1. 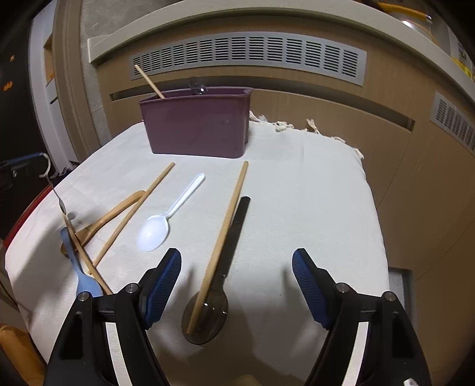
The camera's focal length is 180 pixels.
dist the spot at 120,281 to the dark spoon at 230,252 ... 113mm
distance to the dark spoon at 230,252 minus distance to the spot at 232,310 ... 41mm
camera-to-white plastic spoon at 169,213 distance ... 199mm
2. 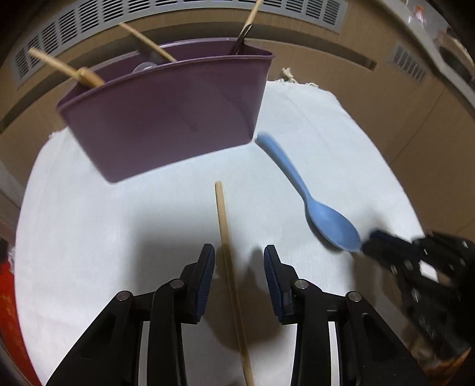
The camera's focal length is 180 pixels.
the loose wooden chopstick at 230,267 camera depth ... 132mm
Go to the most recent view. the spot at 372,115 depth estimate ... 399mm
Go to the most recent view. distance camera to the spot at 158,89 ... 105mm
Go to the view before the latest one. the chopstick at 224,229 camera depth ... 181mm
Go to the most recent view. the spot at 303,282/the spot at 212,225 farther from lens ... The spot at 212,225
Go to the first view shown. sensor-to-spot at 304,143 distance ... 325mm
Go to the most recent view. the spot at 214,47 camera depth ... 144mm
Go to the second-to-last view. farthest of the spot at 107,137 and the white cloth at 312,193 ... The spot at 107,137
